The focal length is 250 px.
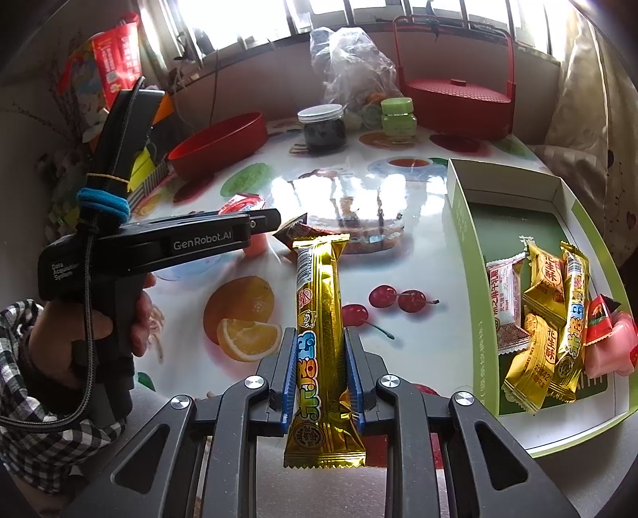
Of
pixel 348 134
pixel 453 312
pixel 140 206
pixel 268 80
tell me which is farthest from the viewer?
pixel 268 80

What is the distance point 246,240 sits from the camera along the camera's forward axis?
134 millimetres

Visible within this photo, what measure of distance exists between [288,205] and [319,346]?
193mm

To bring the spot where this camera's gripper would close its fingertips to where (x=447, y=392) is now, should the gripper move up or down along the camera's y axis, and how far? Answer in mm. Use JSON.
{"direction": "down", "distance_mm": 34}

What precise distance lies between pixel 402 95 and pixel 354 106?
9.0 cm

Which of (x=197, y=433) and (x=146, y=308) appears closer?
(x=197, y=433)

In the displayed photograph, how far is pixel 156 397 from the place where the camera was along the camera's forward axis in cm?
14.5

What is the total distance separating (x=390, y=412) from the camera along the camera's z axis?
2.58 inches

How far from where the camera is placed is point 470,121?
0.928ft

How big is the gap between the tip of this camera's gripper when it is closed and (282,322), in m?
0.05

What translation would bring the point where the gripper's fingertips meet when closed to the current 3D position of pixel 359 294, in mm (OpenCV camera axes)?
(28, -20, 43)

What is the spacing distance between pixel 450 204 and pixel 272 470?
0.25 meters

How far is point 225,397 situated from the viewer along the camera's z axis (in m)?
0.07

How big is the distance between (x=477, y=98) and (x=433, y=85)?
91 mm

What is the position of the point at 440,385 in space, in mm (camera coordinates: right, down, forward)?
(71, 67, 120)

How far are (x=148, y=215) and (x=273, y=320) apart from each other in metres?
0.35

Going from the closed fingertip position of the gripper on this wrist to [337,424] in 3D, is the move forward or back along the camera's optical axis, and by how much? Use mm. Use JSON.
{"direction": "back", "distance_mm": 45}

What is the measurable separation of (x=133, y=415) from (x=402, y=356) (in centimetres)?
21.7

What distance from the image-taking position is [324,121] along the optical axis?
0.31 meters

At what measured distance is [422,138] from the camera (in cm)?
31.9

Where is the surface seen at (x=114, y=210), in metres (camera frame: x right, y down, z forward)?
(-0.096, -0.029, 0.084)

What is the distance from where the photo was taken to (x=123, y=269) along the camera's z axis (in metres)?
0.08

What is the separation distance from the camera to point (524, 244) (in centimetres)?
15.7

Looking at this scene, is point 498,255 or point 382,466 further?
point 498,255

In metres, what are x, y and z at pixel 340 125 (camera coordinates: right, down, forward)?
(0.035, -0.221, 0.325)

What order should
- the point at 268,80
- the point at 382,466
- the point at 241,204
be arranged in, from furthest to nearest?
1. the point at 268,80
2. the point at 241,204
3. the point at 382,466

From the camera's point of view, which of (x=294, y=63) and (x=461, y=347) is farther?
(x=294, y=63)
